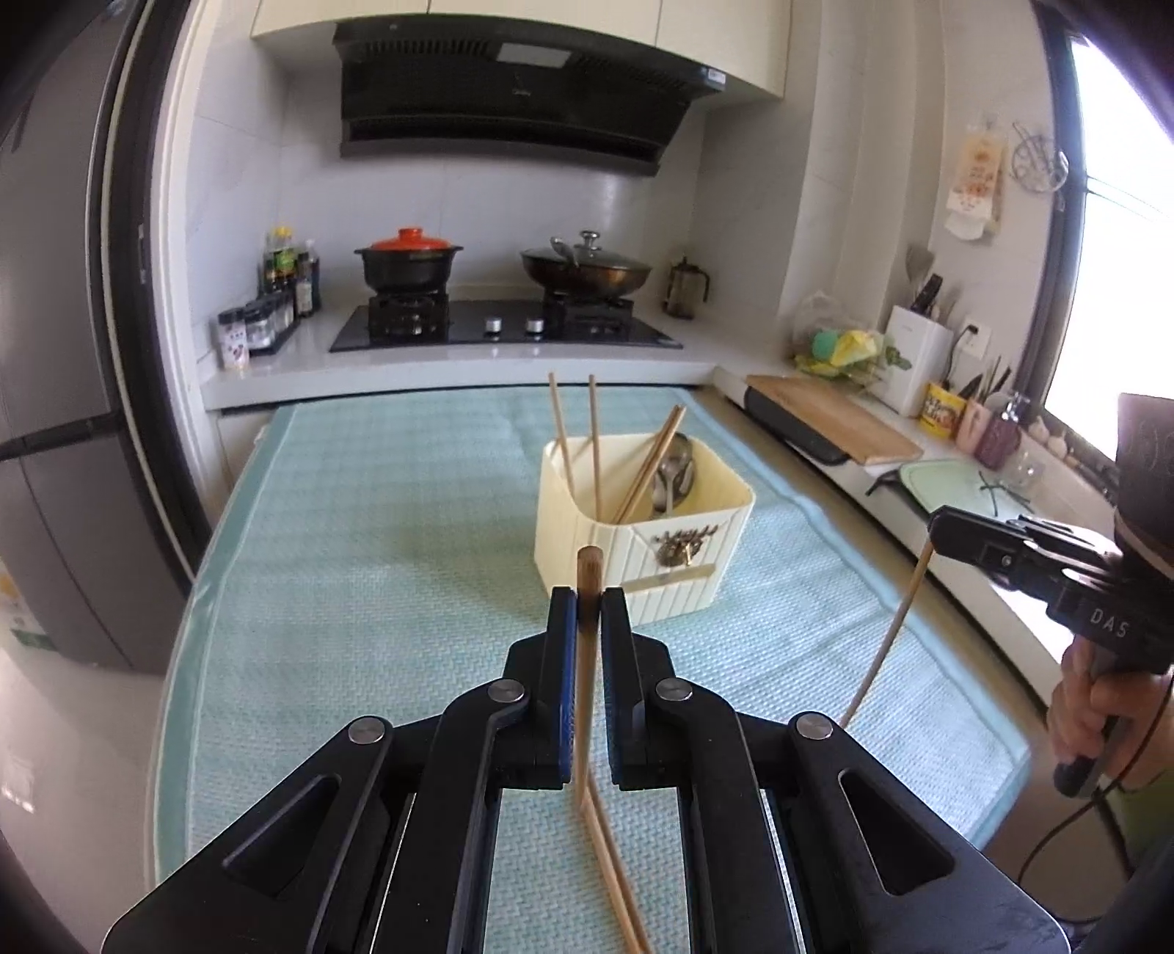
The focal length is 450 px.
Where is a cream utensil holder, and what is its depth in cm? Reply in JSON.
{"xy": [670, 564], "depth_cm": 35.1}
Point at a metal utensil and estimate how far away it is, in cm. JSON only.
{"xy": [674, 478], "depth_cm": 44.7}
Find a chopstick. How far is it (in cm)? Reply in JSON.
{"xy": [666, 432], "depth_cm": 43.6}
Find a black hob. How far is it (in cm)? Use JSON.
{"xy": [430, 319], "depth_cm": 90.0}
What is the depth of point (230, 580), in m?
0.348
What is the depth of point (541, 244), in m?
1.191
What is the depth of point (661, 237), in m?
1.281
